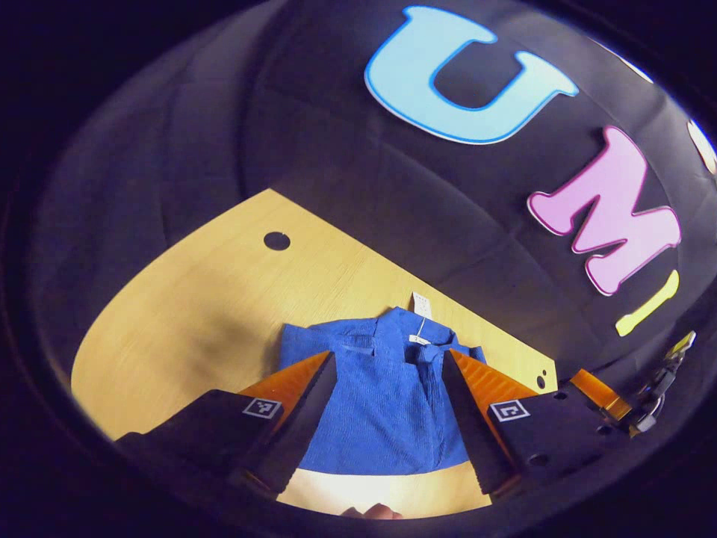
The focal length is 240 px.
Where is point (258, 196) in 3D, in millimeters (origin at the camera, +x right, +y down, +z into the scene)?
(-259, -207, 544)

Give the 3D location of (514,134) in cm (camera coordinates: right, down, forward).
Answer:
(24.6, -25.9, 27.3)

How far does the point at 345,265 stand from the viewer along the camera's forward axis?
1.688ft

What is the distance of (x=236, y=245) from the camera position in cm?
43.3

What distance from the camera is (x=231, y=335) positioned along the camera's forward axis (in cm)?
31.4

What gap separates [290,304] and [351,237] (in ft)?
0.840

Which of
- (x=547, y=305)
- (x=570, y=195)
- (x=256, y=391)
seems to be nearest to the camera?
(x=256, y=391)

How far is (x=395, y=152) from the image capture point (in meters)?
0.376

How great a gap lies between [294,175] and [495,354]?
69.4 centimetres

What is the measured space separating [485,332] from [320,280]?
44.5 cm

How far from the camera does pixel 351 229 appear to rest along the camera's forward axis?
548 millimetres

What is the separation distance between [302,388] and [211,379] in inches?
10.08

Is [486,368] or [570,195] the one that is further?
[570,195]

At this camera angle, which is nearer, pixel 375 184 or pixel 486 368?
pixel 486 368

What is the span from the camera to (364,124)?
35.4 cm

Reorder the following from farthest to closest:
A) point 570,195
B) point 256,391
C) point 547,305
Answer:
point 547,305, point 570,195, point 256,391

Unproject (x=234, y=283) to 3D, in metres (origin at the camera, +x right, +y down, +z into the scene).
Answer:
(-0.219, 0.027, 0.379)

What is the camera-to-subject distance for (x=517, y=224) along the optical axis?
38.1 cm

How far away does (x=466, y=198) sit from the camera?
15.48 inches

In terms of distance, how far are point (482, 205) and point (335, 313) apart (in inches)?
14.03

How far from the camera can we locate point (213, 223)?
0.442 m

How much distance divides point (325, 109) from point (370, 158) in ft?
0.481

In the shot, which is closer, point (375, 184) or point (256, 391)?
point (256, 391)
